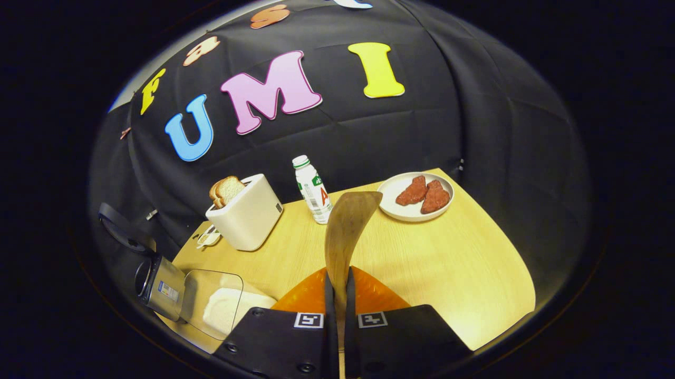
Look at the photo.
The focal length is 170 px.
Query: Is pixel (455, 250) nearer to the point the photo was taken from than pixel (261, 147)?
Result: Yes.
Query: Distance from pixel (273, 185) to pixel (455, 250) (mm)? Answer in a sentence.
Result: The real-world distance between pixel (455, 250) and pixel (273, 185) is approximately 670 mm.
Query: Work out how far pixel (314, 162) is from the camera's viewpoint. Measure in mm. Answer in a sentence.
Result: The range from the camera to pixel (314, 162) is 630 mm.
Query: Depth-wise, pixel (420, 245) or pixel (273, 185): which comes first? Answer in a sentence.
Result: When pixel (420, 245) and pixel (273, 185) are compared by distance to the camera, the closer is pixel (420, 245).
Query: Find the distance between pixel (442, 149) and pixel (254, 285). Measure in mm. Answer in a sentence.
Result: From pixel (442, 149) to pixel (254, 285) it is 842 mm.
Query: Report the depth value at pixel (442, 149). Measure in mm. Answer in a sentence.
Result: Relative to the camera, pixel (442, 149) sits at a depth of 606 mm.
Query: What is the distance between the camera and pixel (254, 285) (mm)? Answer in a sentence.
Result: Pixel (254, 285) sits 294 mm from the camera.
